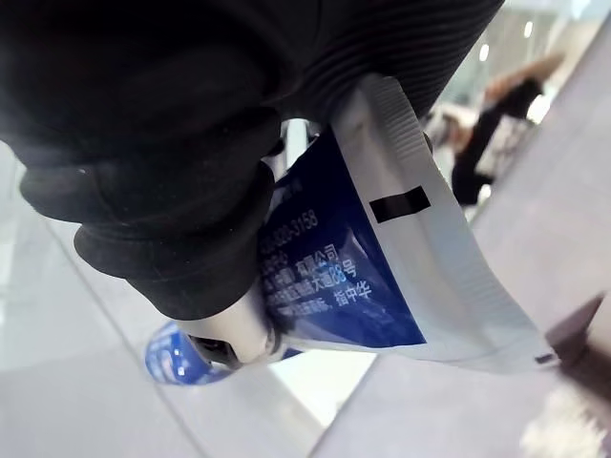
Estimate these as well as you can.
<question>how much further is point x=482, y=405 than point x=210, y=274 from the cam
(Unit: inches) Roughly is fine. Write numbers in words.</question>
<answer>ten inches</answer>
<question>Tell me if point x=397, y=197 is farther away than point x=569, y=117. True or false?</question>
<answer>false</answer>
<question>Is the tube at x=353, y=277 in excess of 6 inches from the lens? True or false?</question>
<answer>false</answer>
